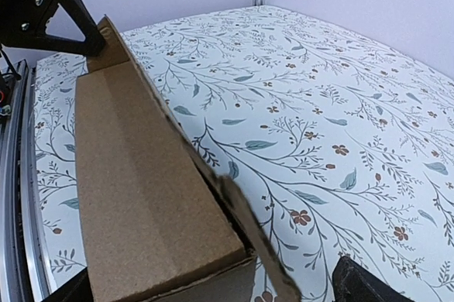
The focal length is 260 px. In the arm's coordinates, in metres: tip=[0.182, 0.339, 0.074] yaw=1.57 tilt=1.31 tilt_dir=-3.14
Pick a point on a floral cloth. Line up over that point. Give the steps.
Floral cloth: at (335, 129)
Where the gripper would land: (219, 277)
Offset right in the image ≈ 0.129 m
Offset up in the image ≈ 0.178 m
Image right, in the arm's axes = (cos(yaw), sin(yaw)) = (cos(1.57), sin(1.57)) = (0.001, 1.000)
Image up, in the arm's axes = (-sin(yaw), cos(yaw)) = (-1.000, 0.001)
Move = offset right × image right + offset up × image up = 0.129 × (0.001, 1.000) + 0.178 × (-1.000, 0.001) = (-0.178, 0.129) m
Goal = tip + move = (0.182, 0.339) + (-0.178, 0.129) = (0.004, 0.468) m
Length of the move = √((-0.178)² + 0.129²) = 0.220 m
Lined up before moving (within 0.02 m)? 0.220 ≥ 0.02, so no
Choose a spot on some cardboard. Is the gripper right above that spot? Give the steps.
Cardboard: at (173, 235)
Where the gripper would land: (219, 277)
Offset right in the image ≈ -0.013 m
Offset up in the image ≈ 0.002 m
Image right, in the arm's axes = (cos(yaw), sin(yaw)) = (cos(1.57), sin(1.57)) = (0.001, 1.000)
Image up, in the arm's axes = (-sin(yaw), cos(yaw)) = (-1.000, 0.001)
Move = offset right × image right + offset up × image up = -0.013 × (0.001, 1.000) + 0.002 × (-1.000, 0.001) = (-0.002, -0.013) m
Goal = tip + move = (0.182, 0.339) + (-0.002, -0.013) = (0.180, 0.326) m
Length of the move = √((-0.002)² + (-0.013)²) = 0.013 m
Lined up (within 0.02 m)? 0.013 < 0.02, so yes
